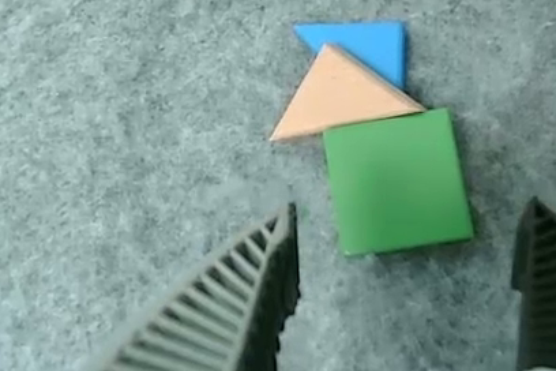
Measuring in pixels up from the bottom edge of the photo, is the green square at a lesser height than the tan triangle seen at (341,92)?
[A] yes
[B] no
[A]
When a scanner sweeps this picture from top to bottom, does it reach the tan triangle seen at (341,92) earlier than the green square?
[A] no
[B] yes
[B]
